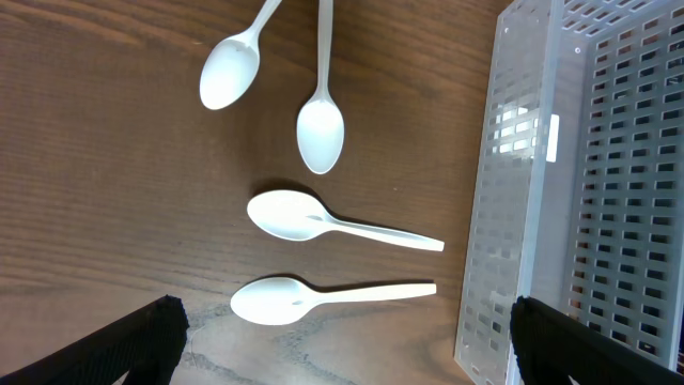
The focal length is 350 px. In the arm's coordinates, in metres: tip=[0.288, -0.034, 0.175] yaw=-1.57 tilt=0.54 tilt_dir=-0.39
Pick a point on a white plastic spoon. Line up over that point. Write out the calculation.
White plastic spoon: at (231, 65)
Where the gripper would land: (290, 243)
Offset right in the picture ~ -0.048 m
Offset up in the picture ~ 0.135 m
Picture right, in the arm's axes = (cos(yaw), sin(yaw)) = (cos(-1.57), sin(-1.57)) = (0.001, -1.000)
Picture up, in the arm's axes = (-sin(yaw), cos(yaw)) = (1.000, 0.001)
Move = offset right * picture right + offset up * picture up = -0.048 * (0.001, -1.000) + 0.135 * (1.000, 0.001) = (0.135, 0.048) m
Target = tip + move = (0.288, -0.034) + (0.135, 0.048) = (0.423, 0.014) m
Distance to move = sqrt(0.135**2 + 0.048**2) = 0.143 m
Lined up to begin with (within 0.02 m)? 0.143 >= 0.02, so no
